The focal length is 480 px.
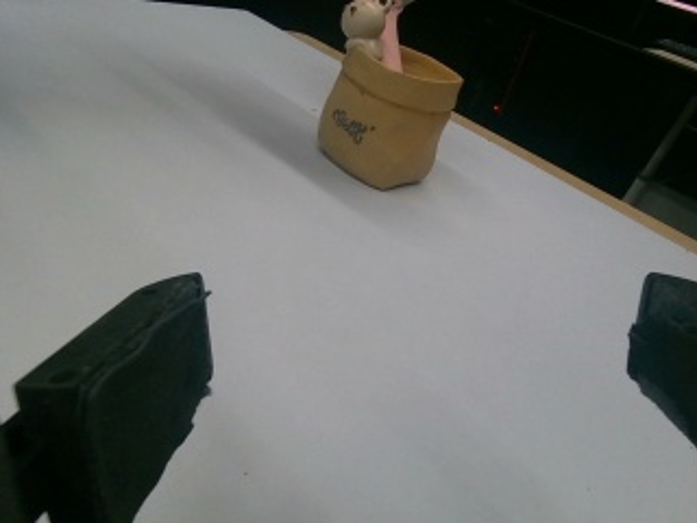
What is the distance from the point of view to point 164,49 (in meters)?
0.442

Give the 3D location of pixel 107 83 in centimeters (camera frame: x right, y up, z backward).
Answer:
(-17.1, 12.7, -34.9)

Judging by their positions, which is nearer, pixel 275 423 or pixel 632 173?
pixel 275 423

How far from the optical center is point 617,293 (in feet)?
0.924

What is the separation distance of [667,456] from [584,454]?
4.1 centimetres

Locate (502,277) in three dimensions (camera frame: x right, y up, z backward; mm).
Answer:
(88, -9, -266)

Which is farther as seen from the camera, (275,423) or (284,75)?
(284,75)

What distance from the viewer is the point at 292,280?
222 mm

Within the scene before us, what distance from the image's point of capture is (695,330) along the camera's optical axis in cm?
7.2

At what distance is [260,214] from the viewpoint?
0.260 m

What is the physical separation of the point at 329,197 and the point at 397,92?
74mm

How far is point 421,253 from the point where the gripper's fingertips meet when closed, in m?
0.157

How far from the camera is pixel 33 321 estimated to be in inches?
6.78

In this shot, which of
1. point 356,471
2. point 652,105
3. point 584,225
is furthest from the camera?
point 652,105

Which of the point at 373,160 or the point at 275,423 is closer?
the point at 275,423

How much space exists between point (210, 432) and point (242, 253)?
0.096m

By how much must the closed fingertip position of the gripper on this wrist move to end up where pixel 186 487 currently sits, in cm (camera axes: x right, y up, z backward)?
(-6.2, -5.8, -2.6)

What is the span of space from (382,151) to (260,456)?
20.4 cm

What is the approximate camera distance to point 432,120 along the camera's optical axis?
29.5cm

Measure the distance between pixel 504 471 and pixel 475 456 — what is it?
1.1 cm

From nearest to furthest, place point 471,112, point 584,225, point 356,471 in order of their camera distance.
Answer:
point 356,471 < point 584,225 < point 471,112

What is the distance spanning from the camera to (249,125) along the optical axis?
13.84 inches

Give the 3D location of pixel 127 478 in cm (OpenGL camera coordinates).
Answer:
(-2.9, -2.9, -6.5)

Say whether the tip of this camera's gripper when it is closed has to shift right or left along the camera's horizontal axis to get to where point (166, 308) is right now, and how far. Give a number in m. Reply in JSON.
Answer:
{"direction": "left", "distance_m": 0.045}

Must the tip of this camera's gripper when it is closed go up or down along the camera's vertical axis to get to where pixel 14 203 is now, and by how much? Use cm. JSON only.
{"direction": "up", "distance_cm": 3.2}

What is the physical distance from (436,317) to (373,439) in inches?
3.07

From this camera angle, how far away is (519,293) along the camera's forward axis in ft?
0.842
